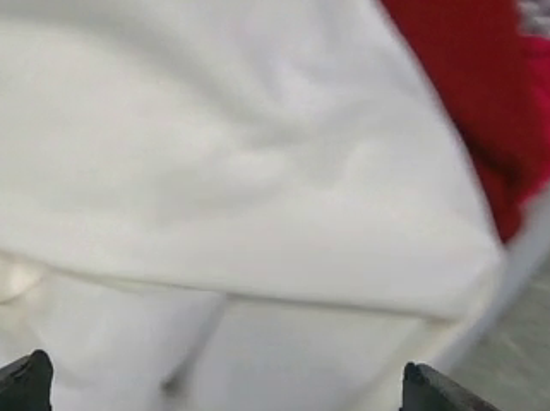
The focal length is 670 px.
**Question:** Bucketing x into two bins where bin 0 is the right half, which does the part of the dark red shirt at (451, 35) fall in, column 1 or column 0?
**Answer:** column 0

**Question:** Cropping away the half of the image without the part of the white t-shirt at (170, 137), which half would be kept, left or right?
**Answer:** left

